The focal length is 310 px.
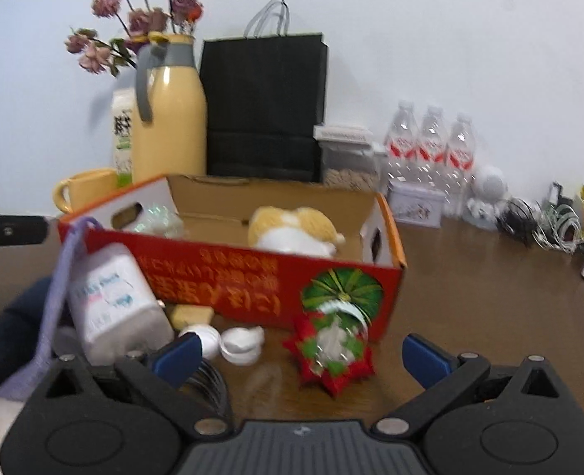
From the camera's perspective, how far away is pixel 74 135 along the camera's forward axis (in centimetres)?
77.8

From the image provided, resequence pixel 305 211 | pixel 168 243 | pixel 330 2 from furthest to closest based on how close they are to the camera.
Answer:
pixel 330 2
pixel 305 211
pixel 168 243

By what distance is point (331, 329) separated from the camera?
192 millimetres

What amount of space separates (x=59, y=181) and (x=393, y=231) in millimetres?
1104

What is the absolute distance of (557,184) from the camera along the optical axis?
523 millimetres

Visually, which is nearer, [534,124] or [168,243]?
[168,243]

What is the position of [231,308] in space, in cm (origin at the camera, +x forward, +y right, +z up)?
(24.1, -4.9, -5.6)

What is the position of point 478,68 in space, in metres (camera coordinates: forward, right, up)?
(0.507, 0.396, 0.378)

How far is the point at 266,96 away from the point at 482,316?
49.9cm

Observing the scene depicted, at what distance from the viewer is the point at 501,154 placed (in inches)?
22.07

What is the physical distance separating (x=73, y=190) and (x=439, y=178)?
0.682 metres

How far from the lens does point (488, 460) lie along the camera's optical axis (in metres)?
0.036

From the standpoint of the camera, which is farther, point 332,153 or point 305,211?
point 332,153

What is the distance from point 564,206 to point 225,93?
0.771 metres

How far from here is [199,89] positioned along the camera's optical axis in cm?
47.6

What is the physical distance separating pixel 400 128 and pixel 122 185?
0.593 m

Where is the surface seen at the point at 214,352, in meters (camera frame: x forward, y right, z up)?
(0.206, -0.056, -0.081)

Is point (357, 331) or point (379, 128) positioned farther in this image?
point (379, 128)

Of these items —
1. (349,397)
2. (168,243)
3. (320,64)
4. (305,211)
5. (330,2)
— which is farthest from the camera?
(330,2)

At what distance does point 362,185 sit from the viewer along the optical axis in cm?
53.4

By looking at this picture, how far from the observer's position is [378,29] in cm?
53.2

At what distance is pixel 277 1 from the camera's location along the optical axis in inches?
21.57

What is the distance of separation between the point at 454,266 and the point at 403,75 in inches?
16.72
